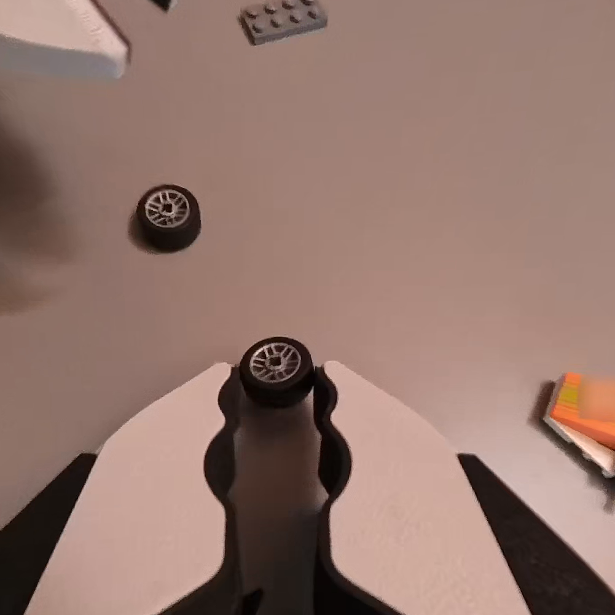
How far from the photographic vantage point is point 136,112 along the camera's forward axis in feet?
0.661

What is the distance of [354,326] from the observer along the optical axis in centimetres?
16.9

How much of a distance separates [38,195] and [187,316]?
0.071m

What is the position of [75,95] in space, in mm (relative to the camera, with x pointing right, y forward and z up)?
(-90, 202, 78)

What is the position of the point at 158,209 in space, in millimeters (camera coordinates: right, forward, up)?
(-51, 172, 31)

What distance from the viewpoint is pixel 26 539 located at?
2.69 inches

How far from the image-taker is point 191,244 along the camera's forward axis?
177 mm

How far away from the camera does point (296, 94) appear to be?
213 mm

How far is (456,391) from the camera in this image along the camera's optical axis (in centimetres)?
16.2

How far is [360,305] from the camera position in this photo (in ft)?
0.567

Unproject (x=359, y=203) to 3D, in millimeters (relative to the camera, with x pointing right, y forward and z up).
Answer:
(17, 192, 35)

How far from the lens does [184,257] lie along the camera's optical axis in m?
0.175

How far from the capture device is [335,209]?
0.623ft
